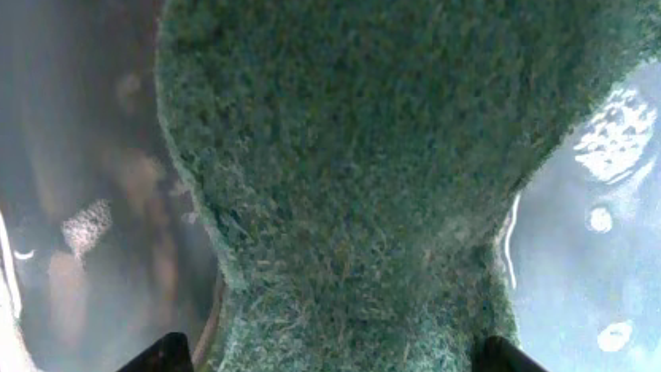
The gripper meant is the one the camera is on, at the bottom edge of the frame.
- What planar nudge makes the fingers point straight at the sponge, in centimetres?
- 1.0 cm to the right and 5.8 cm up, then it's aligned.
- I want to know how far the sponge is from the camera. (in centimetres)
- I'd say 7.4 cm.
